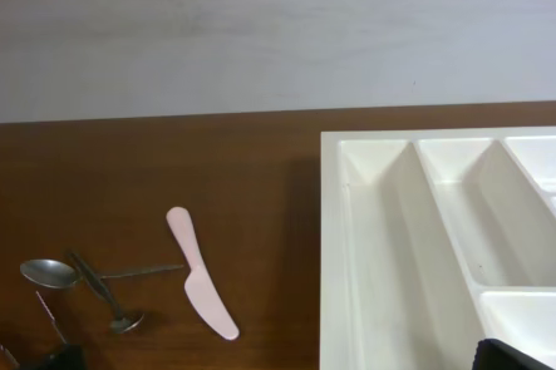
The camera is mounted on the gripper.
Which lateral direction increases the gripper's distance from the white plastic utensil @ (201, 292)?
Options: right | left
right
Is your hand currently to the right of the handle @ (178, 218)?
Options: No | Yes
Yes
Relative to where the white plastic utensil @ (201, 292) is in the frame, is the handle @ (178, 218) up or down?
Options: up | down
up
